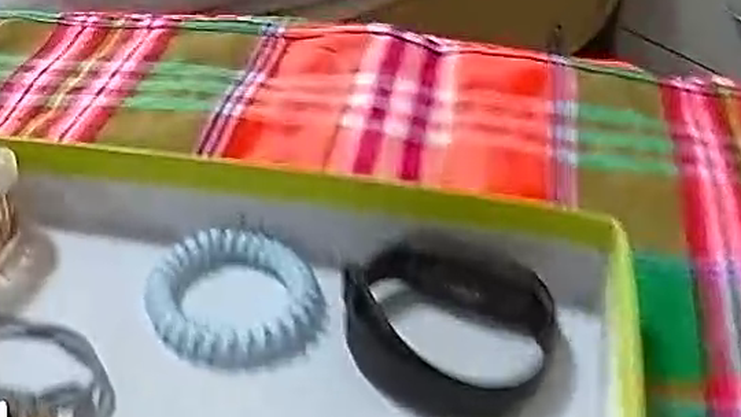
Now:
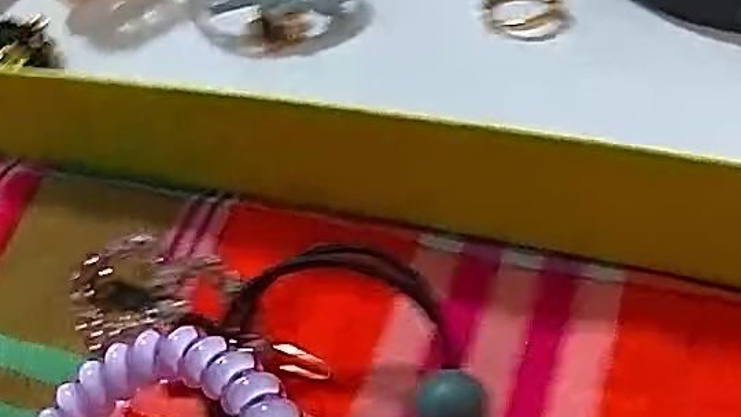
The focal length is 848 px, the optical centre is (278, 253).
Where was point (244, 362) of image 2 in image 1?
out of view
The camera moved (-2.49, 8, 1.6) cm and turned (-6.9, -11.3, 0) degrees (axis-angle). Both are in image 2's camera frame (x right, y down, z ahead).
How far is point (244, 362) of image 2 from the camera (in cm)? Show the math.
Same point in image 1: out of view, so can't triangulate
Estimated depth ≈ 13.1 cm
